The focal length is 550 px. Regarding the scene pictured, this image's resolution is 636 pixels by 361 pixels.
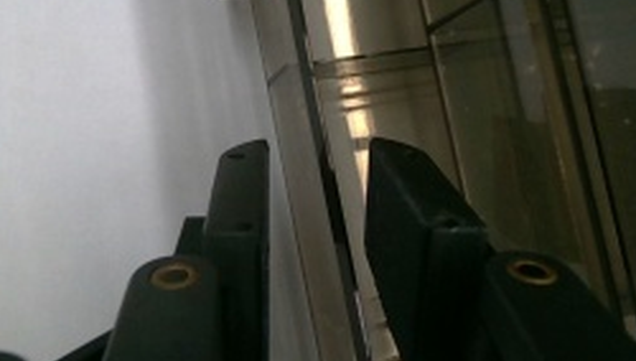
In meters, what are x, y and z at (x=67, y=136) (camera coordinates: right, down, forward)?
(-0.058, -0.010, 0.121)

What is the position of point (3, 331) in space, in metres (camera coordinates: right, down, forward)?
(-0.069, 0.033, 0.116)

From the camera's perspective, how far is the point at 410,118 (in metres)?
0.123

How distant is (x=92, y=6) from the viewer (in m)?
0.124

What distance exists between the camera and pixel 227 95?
0.440 feet

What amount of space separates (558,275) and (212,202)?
4.6cm

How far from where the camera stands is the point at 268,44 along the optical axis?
0.397ft

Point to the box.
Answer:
(497, 97)

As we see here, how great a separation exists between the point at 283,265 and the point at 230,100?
0.043 meters

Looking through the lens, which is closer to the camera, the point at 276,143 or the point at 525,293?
the point at 525,293

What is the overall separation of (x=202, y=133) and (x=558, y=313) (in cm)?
9.0

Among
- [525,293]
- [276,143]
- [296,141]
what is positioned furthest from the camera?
[276,143]

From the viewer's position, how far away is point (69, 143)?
0.399 ft

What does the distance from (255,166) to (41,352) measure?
0.070 meters

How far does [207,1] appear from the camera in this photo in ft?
0.437

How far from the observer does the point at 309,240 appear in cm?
11.4

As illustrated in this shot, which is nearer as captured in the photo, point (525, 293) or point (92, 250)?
point (525, 293)

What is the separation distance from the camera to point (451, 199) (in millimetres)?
81
